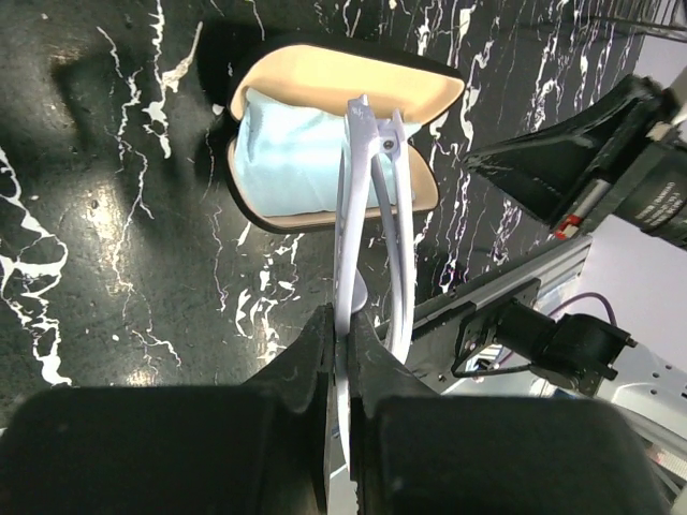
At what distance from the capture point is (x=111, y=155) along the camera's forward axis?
0.189 metres

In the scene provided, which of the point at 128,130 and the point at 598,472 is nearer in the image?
the point at 598,472

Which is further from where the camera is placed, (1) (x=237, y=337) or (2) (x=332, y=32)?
(1) (x=237, y=337)

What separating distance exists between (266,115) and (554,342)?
1.439 feet

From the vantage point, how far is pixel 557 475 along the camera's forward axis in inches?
1.18

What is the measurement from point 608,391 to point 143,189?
0.496 meters

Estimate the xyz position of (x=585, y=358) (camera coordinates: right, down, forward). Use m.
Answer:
(0.270, 0.110, 0.467)

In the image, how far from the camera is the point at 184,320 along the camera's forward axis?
0.816ft

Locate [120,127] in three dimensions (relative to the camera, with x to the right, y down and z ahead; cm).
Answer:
(-10.2, -6.1, 18.8)

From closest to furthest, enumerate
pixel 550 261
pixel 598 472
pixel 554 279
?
1. pixel 598 472
2. pixel 550 261
3. pixel 554 279

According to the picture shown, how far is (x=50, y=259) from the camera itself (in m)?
0.189

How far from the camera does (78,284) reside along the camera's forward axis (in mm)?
201

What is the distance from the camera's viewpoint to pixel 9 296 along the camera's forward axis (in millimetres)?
184

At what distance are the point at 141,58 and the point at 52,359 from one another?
0.151 meters

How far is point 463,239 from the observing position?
43.7 centimetres

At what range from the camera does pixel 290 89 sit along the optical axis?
21.4 centimetres

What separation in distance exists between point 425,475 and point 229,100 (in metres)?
0.203
